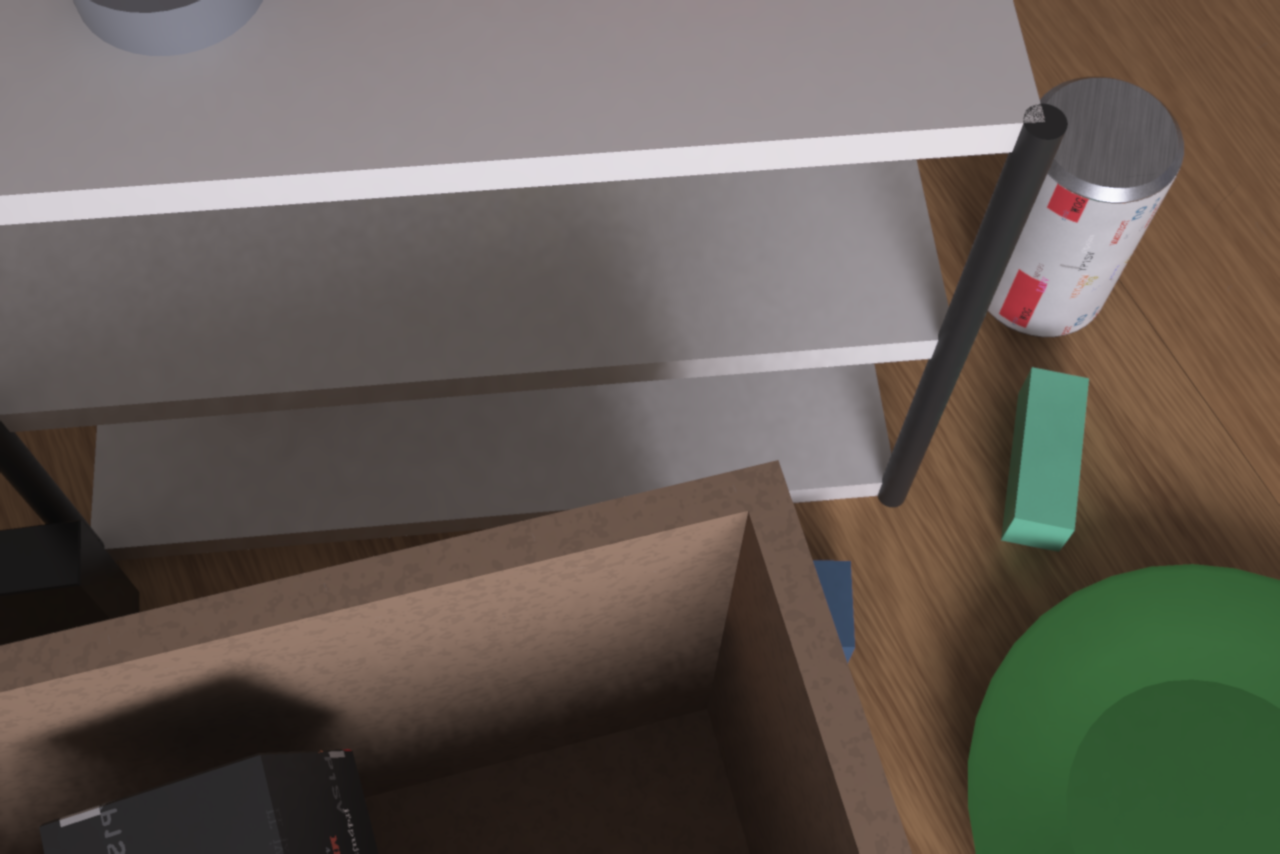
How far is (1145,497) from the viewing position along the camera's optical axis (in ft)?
2.306

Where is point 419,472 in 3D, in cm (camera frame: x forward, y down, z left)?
(68.7, 2.1, 10.0)

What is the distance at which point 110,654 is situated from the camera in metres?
0.434

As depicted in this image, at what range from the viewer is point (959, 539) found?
0.692 metres

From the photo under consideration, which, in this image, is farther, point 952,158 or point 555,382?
point 952,158

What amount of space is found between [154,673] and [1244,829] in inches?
17.57

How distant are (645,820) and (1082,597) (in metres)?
0.210

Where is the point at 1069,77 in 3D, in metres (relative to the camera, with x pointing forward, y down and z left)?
(1.599, -0.368, -0.452)

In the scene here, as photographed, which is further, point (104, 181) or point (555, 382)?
point (555, 382)

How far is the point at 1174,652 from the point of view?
0.661 meters

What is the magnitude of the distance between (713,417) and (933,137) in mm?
266

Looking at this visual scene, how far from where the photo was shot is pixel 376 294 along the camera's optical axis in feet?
1.887

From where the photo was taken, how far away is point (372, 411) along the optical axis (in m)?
0.700

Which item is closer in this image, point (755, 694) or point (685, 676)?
point (755, 694)

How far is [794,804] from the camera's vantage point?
0.495 m

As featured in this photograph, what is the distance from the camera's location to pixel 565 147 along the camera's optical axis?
1.463 ft

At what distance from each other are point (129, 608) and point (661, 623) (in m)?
0.258
